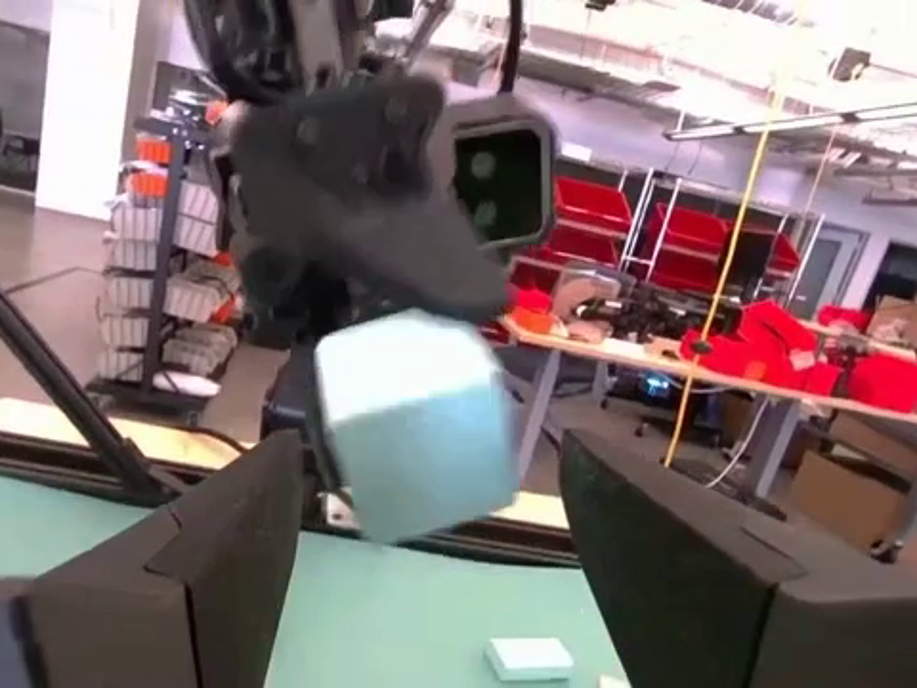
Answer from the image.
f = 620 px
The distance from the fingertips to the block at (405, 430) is 0.7 cm.
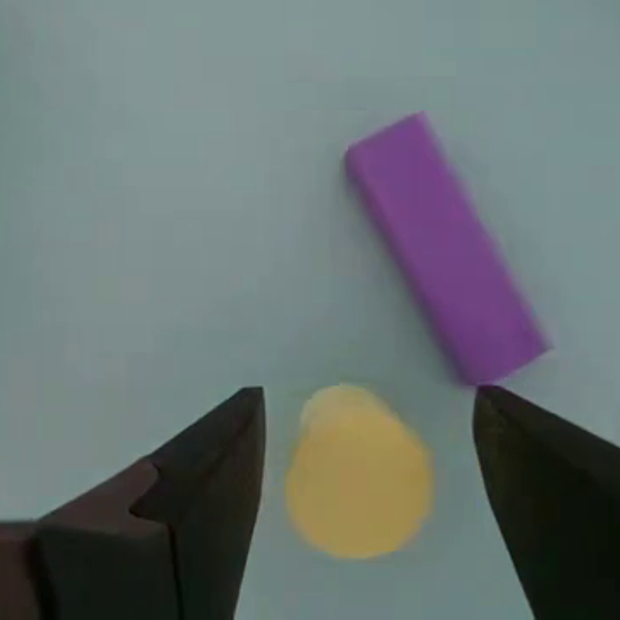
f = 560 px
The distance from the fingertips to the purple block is 6.0 cm.
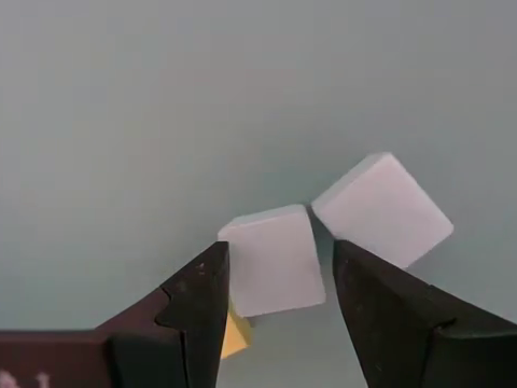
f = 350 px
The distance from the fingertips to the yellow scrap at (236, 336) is 3.8 cm.
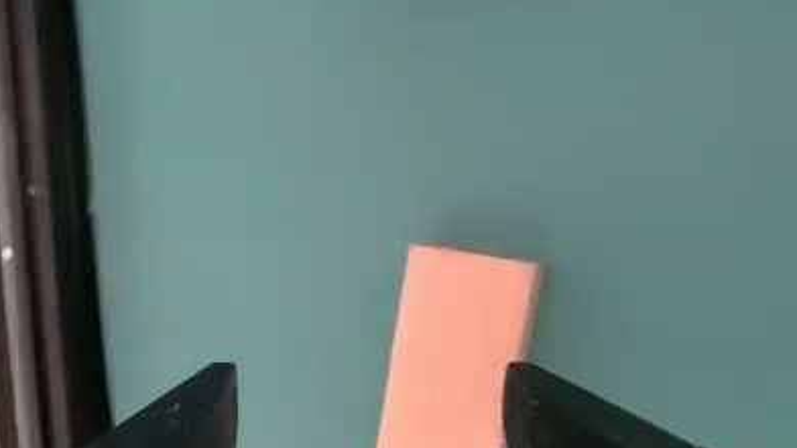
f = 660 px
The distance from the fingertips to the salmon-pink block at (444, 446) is 4.9 cm.
